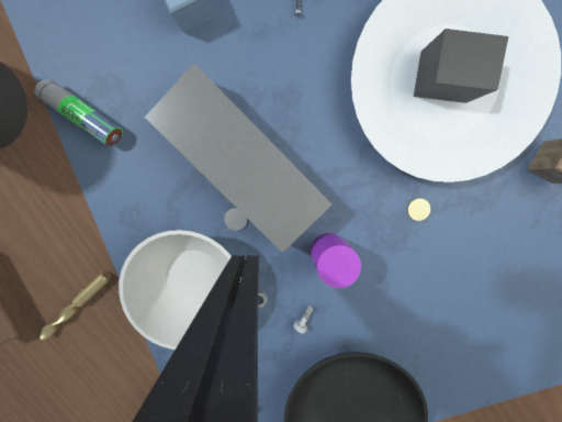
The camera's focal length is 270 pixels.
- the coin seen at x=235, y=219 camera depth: 237mm
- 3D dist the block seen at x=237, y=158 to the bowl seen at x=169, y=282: 131mm
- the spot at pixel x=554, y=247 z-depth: 240mm
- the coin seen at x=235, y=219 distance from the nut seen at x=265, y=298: 75mm
